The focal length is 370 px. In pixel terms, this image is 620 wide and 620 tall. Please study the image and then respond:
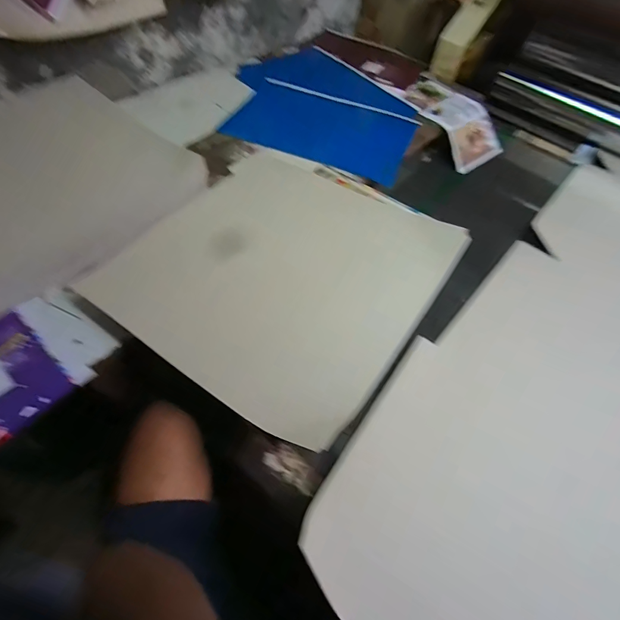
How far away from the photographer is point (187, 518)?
20.64 inches

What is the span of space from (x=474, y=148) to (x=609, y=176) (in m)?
0.404

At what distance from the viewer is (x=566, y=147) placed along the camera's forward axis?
3.736ft

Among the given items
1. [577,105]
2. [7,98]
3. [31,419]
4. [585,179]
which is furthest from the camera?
[577,105]

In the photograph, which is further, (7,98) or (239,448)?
(7,98)

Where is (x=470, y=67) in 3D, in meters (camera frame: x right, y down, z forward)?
(0.530, -0.801, 1.219)

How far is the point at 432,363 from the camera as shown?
2.348ft

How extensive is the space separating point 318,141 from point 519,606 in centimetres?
120.2

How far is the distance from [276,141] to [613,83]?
1005mm

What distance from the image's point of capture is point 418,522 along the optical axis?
0.617 m

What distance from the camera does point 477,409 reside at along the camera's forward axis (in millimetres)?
638

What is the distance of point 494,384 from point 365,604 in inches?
16.23

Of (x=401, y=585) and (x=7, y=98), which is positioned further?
(x=7, y=98)

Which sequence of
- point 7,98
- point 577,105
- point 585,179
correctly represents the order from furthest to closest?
point 577,105, point 585,179, point 7,98

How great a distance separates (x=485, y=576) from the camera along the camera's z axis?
1.750 feet

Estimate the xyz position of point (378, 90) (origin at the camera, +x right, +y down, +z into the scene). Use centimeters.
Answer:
(20.3, -64.8, 109.1)

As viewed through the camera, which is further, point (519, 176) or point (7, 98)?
point (519, 176)

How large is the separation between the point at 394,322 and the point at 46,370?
0.498 meters

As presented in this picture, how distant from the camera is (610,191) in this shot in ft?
3.302

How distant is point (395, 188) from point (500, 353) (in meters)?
0.560

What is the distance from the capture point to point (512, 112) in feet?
3.827

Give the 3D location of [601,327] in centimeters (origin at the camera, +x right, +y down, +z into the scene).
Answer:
(61.9, 3.7, 78.5)

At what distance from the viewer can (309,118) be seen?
112.3 cm
